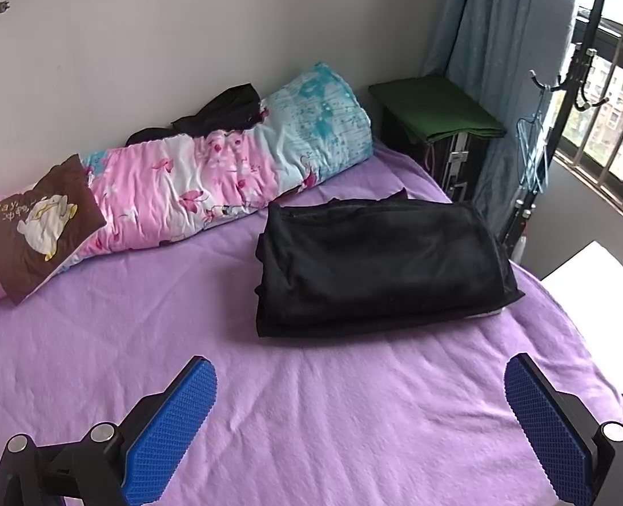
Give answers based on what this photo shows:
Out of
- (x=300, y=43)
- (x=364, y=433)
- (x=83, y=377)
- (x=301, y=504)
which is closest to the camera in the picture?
(x=301, y=504)

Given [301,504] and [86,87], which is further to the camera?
[86,87]

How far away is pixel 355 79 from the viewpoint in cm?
128.3

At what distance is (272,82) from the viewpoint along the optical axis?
46.90 inches

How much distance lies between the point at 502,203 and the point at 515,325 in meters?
0.66

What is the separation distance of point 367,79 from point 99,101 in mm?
1024

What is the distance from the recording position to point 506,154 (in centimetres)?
108.1

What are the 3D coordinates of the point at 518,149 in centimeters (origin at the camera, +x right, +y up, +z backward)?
(69.5, 36.4, -102.1)

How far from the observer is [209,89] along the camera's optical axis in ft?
3.68

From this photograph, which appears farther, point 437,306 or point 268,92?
point 268,92

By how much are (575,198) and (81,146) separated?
5.817ft

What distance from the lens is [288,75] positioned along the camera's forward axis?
119.0 centimetres

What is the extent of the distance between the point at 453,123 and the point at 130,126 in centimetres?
110.8

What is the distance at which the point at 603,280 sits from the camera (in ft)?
2.39

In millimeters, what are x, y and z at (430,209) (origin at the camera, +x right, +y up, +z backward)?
(274, 102, -785)

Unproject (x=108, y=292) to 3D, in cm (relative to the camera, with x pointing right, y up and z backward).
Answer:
(-56.3, -10.1, -85.4)

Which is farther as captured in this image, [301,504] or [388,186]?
[388,186]

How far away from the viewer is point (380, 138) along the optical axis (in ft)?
4.71

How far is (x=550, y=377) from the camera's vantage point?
57.4cm

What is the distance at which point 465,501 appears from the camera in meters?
0.47

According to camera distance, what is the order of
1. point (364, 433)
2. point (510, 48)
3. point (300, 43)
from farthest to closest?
point (300, 43)
point (510, 48)
point (364, 433)

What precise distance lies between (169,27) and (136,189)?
54.7cm

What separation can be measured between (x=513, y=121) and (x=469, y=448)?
1.01 meters
